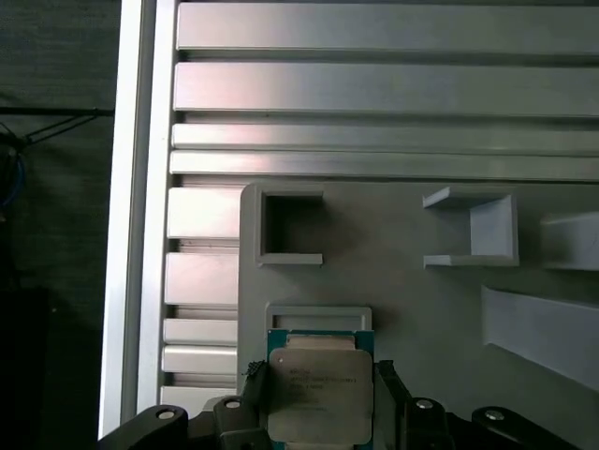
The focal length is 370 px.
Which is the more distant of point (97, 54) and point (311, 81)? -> Point (97, 54).
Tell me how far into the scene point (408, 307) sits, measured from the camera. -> 21.3 cm.
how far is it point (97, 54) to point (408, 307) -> 127.8 cm.
